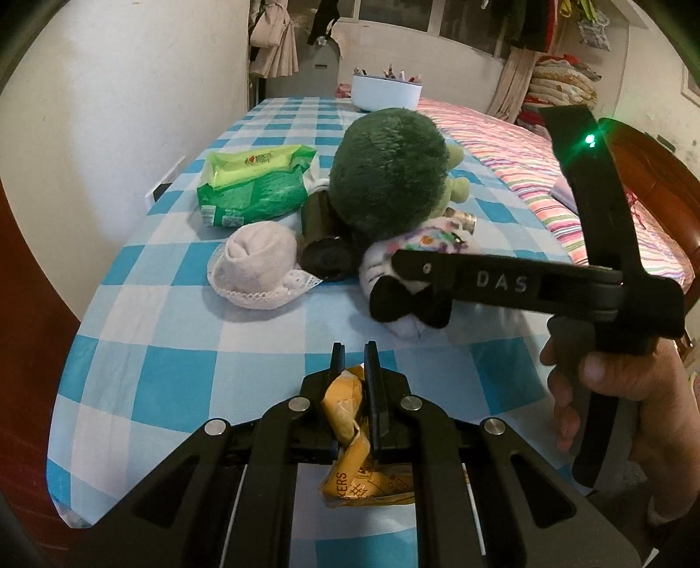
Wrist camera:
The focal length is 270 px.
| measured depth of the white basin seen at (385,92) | 59 centimetres |
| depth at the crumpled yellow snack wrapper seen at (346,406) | 7 centimetres |
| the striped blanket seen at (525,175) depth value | 48 centimetres |
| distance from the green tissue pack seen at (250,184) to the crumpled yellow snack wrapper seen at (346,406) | 24 centimetres |
